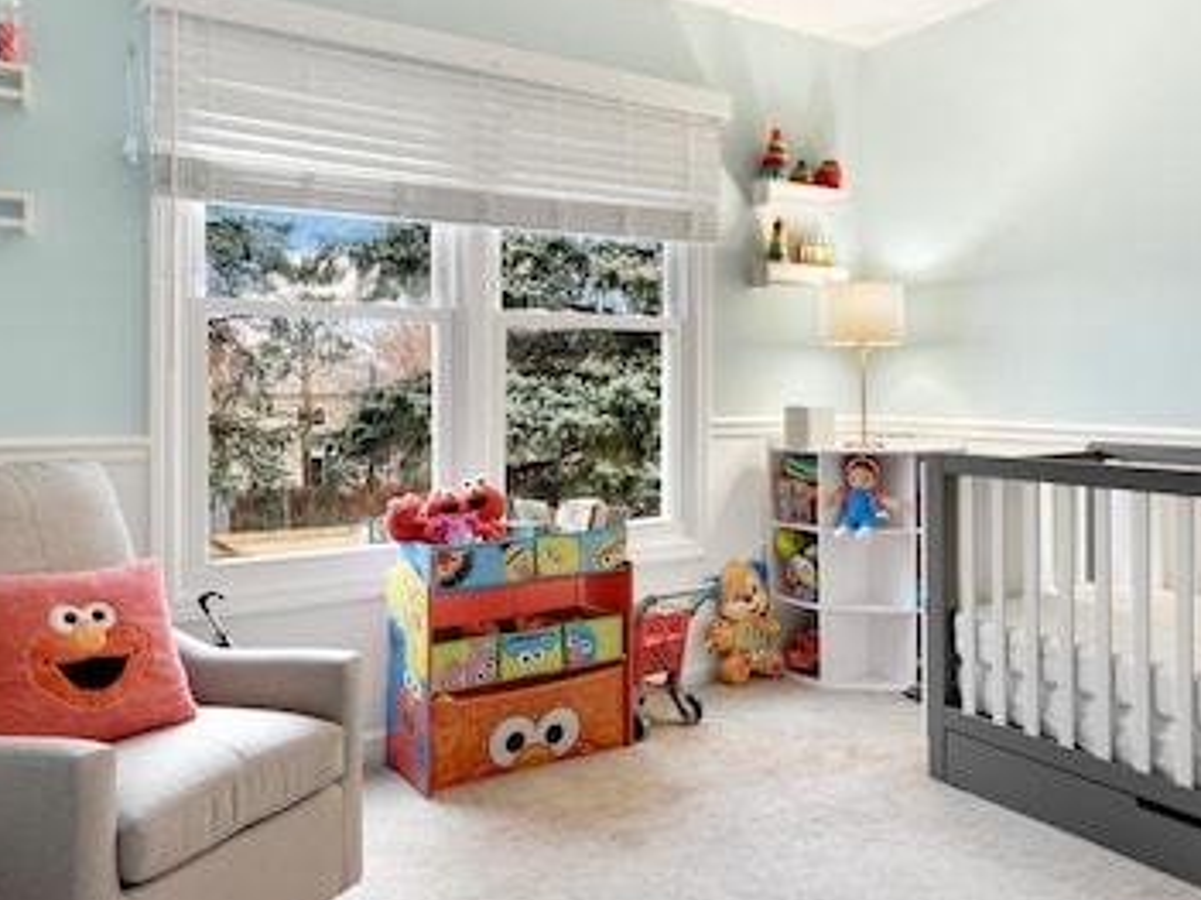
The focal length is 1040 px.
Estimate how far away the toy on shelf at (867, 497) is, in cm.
360.4
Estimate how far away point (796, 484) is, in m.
3.795
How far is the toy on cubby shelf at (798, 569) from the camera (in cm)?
379.3
